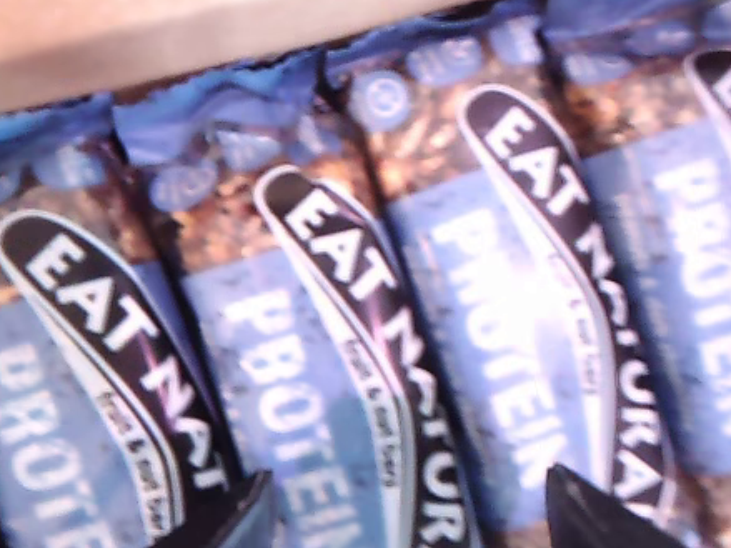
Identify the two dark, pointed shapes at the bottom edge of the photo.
The gripper's finger tips

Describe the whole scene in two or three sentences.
A row of blue-wrapped Eat Natural protein fruit and nut bars lies side by side, filling most of the view. A pale, light-brown edge runs across the top left, and two dark gripper tips show at the bottom. The picture is slightly blurry, with a bright glare on one of the wrappers.

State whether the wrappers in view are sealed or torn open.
The wrappers look sealed.

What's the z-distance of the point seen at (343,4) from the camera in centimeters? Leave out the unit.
11.5

